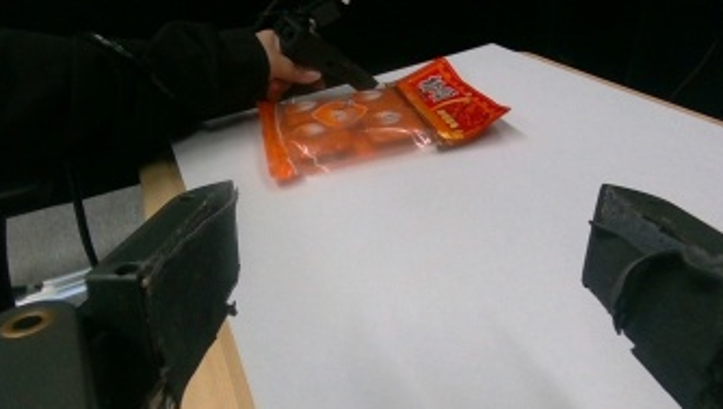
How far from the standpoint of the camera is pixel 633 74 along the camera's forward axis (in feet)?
4.596

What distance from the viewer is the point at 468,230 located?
0.376m

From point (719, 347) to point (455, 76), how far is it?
0.559 m

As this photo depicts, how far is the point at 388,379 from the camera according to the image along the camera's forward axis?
0.277 metres

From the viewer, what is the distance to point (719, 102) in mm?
1439

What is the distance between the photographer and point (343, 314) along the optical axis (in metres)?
0.320

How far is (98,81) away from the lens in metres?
0.447

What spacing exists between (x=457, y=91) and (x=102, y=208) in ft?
4.730

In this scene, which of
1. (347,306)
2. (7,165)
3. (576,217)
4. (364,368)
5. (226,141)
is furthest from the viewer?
(226,141)

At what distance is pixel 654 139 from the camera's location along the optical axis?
1.489 ft

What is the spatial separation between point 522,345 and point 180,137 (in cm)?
45.0

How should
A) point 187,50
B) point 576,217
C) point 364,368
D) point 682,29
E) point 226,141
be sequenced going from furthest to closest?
point 682,29, point 226,141, point 187,50, point 576,217, point 364,368

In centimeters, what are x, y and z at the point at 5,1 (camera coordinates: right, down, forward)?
(-75.5, -43.2, 98.2)

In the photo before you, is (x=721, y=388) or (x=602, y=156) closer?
(x=721, y=388)

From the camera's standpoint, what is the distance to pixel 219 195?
9.0cm

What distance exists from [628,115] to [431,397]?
1.300 ft

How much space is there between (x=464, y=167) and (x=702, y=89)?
1.394 m

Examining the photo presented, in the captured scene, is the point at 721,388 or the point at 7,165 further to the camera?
the point at 7,165

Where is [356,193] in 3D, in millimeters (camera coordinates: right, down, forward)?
(-5, -10, 432)

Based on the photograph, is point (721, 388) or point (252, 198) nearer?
point (721, 388)

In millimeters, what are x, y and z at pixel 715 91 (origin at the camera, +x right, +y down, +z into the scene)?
(1092, -348, 1422)

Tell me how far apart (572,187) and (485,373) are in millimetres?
207

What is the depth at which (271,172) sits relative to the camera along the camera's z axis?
1.499 ft
